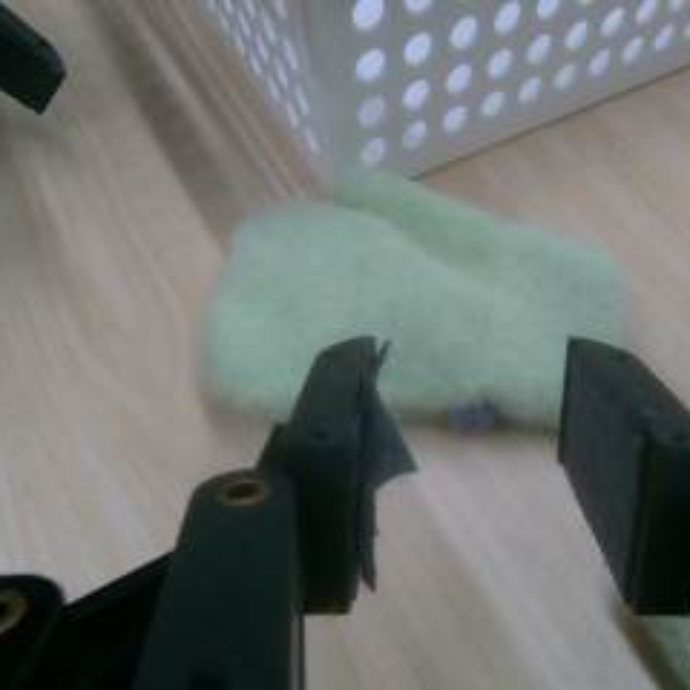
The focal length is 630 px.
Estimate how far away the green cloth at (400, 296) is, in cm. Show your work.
True span ≈ 12.1 cm
Edges: (218, 292), (620, 301)
Span in the image = √((620 - 218)² + (301 - 292)²) = 402 px
Depth = focal length × true span / span in the image = 630 × 12.1 / 402 = 19.0 cm
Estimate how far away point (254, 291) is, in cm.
18.4
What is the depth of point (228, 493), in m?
0.069
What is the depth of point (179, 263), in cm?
20.3
